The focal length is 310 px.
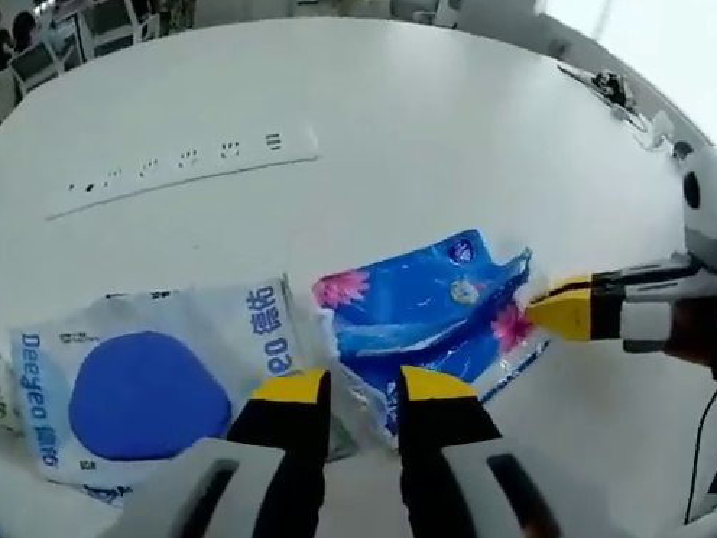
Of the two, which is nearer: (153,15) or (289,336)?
(289,336)

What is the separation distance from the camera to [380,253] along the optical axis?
0.690ft

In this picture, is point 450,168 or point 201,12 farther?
point 201,12

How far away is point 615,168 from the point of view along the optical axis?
0.364 m

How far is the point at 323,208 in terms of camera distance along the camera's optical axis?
0.740 feet

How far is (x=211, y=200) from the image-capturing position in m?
0.216

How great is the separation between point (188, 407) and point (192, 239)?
0.119m

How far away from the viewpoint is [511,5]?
5.066 ft

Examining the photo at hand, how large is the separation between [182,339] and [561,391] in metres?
0.243

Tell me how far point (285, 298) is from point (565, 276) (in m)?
0.227

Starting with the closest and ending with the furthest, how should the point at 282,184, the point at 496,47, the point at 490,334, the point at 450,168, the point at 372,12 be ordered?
the point at 490,334 < the point at 282,184 < the point at 450,168 < the point at 496,47 < the point at 372,12

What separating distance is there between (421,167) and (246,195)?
159mm

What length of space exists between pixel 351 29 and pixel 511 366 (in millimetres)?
700

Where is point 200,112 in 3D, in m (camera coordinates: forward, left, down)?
(0.282, 0.185, -0.175)

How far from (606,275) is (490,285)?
0.091 meters

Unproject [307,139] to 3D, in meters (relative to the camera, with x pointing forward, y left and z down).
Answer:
(0.270, 0.050, -0.123)

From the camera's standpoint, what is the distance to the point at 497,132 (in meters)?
0.334

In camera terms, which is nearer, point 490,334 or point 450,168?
point 490,334

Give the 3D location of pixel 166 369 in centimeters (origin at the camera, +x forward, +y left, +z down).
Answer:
(13.5, 10.3, 5.7)

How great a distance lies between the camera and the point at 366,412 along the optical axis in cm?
13.4

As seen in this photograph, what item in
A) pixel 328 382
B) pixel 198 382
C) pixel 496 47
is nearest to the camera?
pixel 328 382

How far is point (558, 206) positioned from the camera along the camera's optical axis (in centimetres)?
27.2

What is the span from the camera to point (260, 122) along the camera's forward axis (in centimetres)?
27.9
